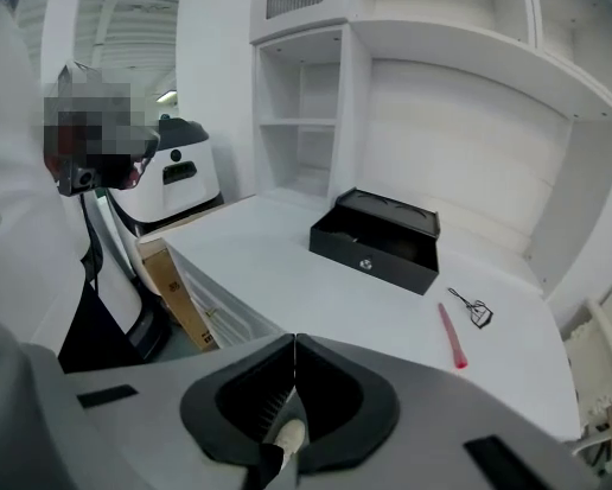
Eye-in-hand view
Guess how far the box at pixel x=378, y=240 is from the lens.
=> The depth is 0.40 metres.
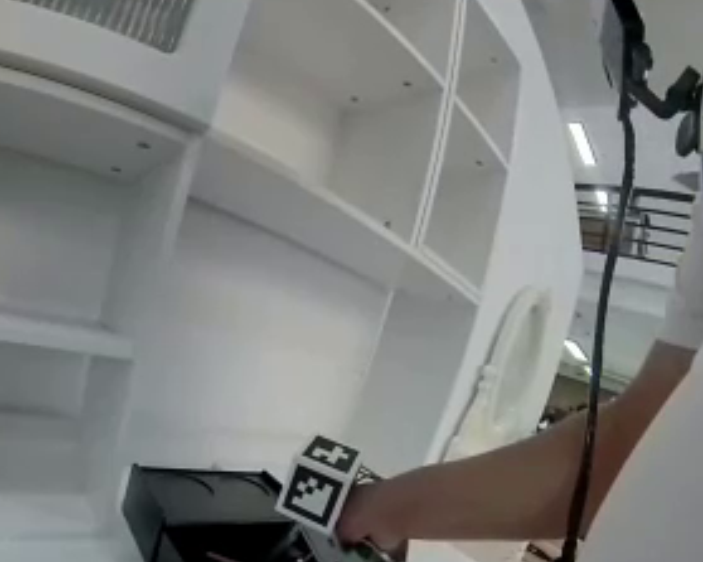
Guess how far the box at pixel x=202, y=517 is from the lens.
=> The depth is 0.37 metres.
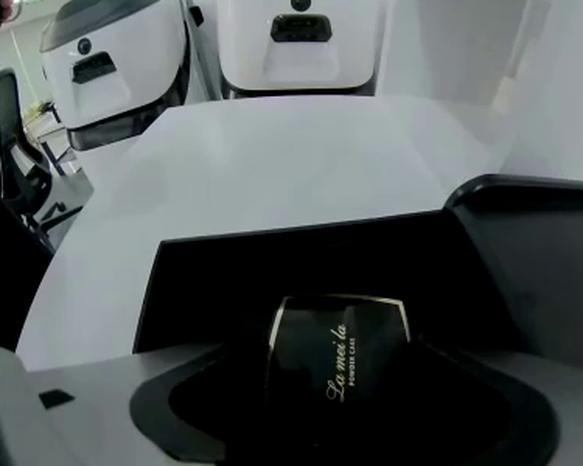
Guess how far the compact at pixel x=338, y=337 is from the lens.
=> The depth is 0.10 metres.
